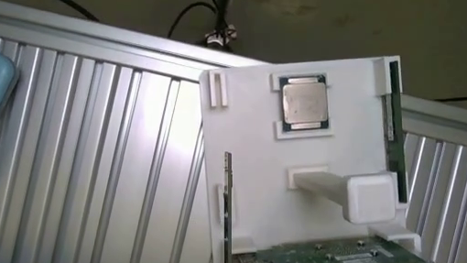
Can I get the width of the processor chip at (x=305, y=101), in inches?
1.7in
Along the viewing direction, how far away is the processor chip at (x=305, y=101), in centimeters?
34.5cm
